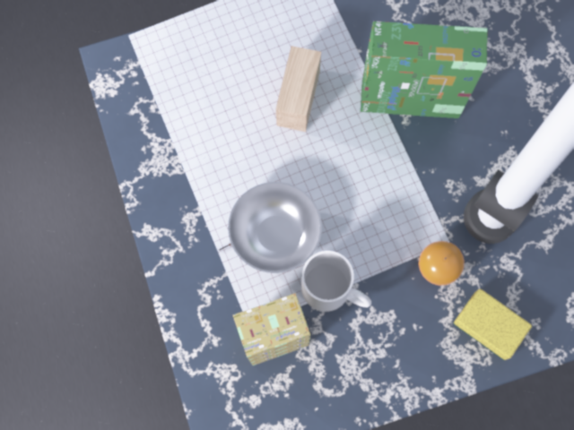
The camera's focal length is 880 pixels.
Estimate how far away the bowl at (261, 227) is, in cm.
136.3
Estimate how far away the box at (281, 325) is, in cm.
120.8
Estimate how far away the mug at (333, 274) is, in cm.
135.1
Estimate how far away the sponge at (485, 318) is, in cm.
130.0
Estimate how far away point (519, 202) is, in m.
1.241
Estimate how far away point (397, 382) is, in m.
1.341
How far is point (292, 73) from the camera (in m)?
1.379
